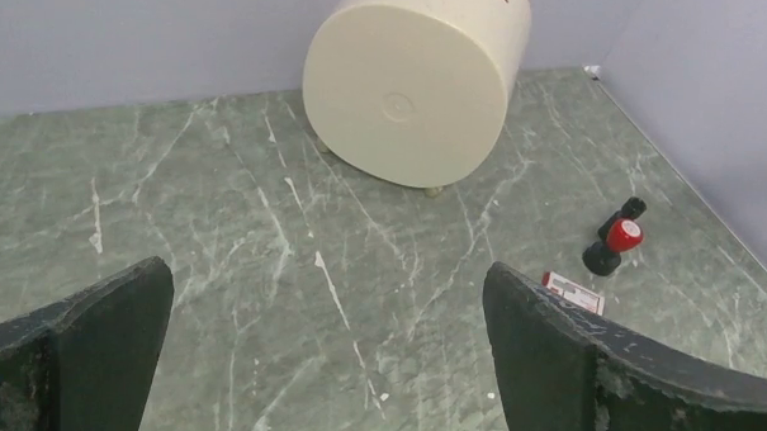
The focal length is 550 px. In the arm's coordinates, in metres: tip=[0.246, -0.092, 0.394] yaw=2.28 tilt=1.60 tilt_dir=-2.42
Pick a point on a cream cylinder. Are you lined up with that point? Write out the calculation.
Cream cylinder: at (415, 70)
Where the gripper would land if lowered vertically: below the picture
Gap right in the picture ≈ 0.112 m
Gap up in the picture ≈ 0.387 m
Picture right, in the arm's axes = (cos(yaw), sin(yaw)) = (cos(2.28), sin(2.28)) = (-0.651, 0.759)
Picture up, in the arm's axes = (-sin(yaw), cos(yaw)) = (-0.759, -0.651)
Move = gap right · picture right + gap up · picture up = 0.112 · (-0.651, 0.759) + 0.387 · (-0.759, -0.651) = (-0.367, -0.167) m
Target = tip + move = (0.246, -0.092) + (-0.367, -0.167) = (-0.121, -0.259) m
Length of the move = √((-0.367)² + (-0.167)²) = 0.403 m
Lined up (within 0.02 m)? 0.403 ≥ 0.02, so no
